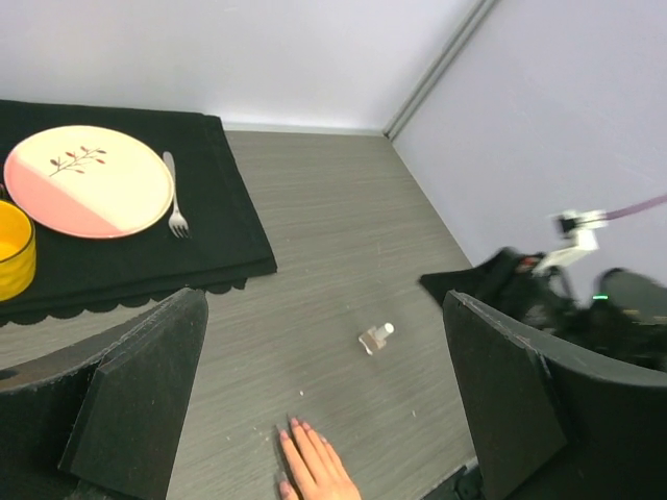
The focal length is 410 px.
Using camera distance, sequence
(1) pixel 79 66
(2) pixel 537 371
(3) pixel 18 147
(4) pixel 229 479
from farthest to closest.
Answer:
(1) pixel 79 66, (3) pixel 18 147, (4) pixel 229 479, (2) pixel 537 371

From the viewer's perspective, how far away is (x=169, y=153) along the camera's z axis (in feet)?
2.218

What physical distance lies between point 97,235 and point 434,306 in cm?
56.9

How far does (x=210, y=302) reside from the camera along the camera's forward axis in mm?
569

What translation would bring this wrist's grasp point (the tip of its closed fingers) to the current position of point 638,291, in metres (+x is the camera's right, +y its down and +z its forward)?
(0.254, 0.014, 0.184)

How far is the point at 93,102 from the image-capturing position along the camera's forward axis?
657 millimetres

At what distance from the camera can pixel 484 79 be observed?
0.878 metres

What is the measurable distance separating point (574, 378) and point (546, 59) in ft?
2.887

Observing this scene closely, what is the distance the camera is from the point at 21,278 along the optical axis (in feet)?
1.443

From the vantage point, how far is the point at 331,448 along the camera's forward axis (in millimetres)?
518

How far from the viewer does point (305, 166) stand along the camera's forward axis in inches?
32.96

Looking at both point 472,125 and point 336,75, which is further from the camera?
point 472,125

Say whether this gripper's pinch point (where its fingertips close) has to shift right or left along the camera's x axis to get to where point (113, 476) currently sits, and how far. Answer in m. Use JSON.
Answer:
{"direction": "left", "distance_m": 0.044}

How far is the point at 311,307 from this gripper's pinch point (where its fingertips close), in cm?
50.0

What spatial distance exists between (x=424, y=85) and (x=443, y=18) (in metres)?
0.159

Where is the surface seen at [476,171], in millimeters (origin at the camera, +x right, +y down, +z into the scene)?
(321, -182, 919)

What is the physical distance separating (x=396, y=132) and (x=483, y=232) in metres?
0.356

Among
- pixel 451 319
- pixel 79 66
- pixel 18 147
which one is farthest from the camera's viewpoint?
pixel 79 66

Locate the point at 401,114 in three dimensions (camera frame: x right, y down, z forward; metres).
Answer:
(0.173, -0.354, 1.047)

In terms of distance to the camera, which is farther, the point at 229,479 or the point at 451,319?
the point at 229,479

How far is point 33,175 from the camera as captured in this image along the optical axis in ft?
1.774

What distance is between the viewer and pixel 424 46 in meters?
0.895

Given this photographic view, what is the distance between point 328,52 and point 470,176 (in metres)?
0.412

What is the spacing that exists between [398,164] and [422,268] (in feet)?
1.029

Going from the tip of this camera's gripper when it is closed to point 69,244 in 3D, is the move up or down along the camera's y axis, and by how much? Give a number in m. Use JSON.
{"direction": "up", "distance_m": 0.028}

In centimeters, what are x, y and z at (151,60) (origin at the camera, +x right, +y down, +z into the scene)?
(-29.0, -30.4, 64.4)
